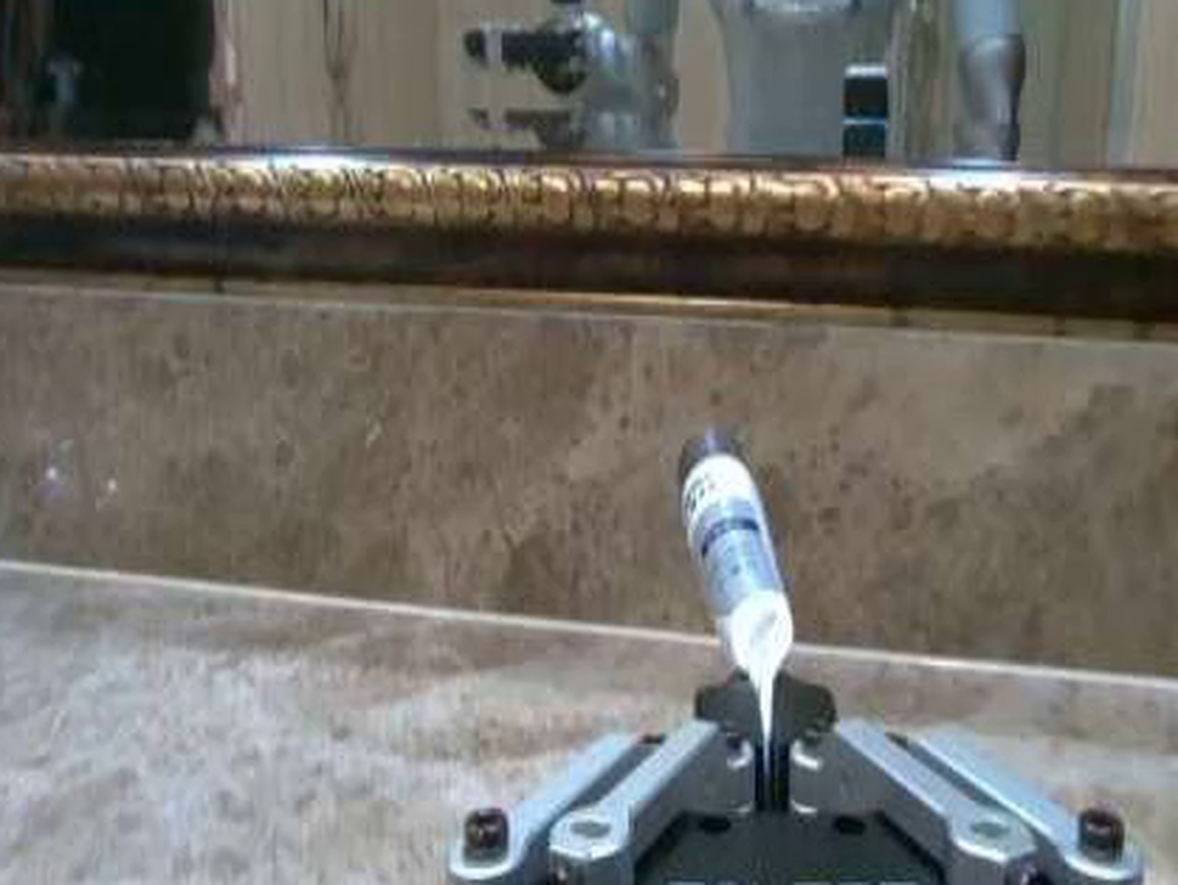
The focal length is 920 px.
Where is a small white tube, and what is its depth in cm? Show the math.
Pixel: (734, 536)
Endpoints: (705, 592), (779, 574)
Span in pixels = √((779 − 705)² + (592 − 574)²) = 76 px
True span ≈ 1.9 cm
Depth = focal length × true span ÷ span in pixels = 920 × 1.9 ÷ 76 = 23.0 cm
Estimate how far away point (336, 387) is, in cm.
47.0
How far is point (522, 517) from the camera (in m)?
0.467
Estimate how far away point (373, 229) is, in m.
0.444
